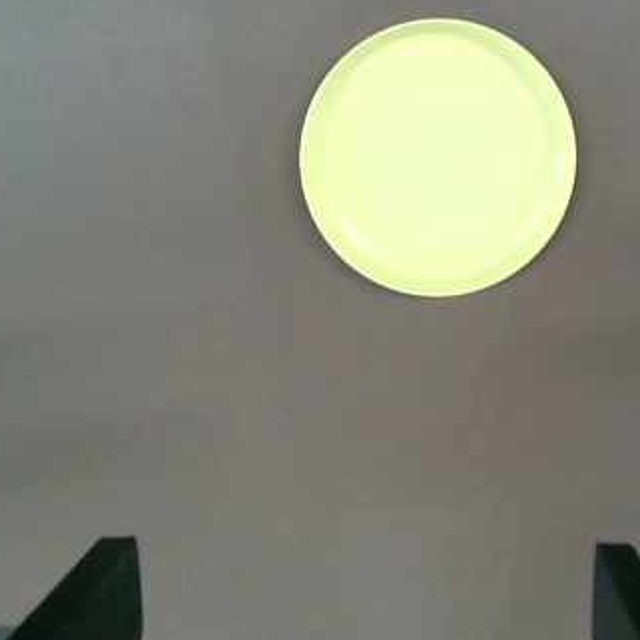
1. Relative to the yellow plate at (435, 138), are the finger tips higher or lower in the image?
Lower
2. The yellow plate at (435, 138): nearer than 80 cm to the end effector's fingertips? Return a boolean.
True
